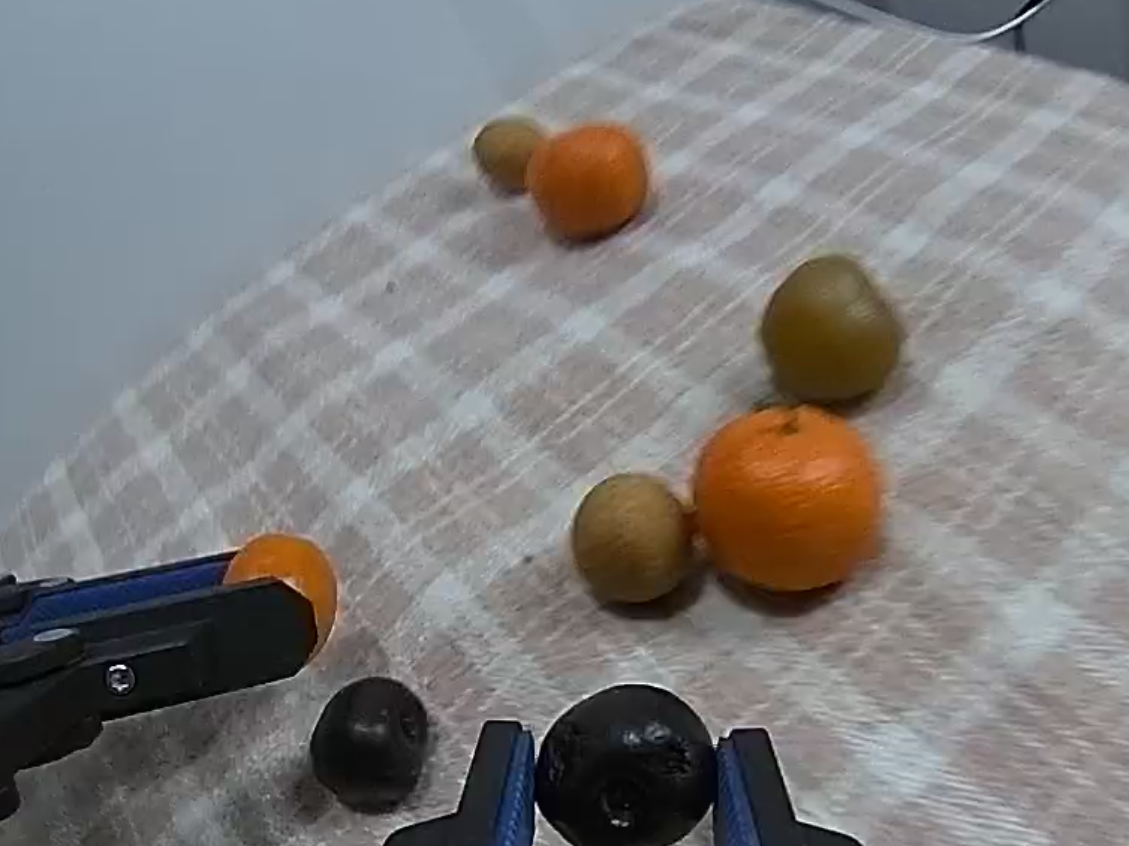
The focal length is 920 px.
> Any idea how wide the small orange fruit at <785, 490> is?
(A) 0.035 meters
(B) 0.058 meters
(A)
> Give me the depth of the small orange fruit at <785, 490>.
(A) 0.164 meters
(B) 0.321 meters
(A)
